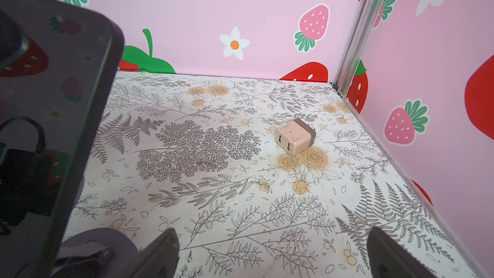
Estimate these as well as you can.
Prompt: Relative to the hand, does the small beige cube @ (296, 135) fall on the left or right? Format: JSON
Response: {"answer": "right"}

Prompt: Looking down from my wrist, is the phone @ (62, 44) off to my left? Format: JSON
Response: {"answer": true}

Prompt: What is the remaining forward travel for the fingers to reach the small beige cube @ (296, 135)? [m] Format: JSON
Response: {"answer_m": 0.173}

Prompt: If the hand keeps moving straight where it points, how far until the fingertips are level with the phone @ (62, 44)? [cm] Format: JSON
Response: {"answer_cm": 3.4}

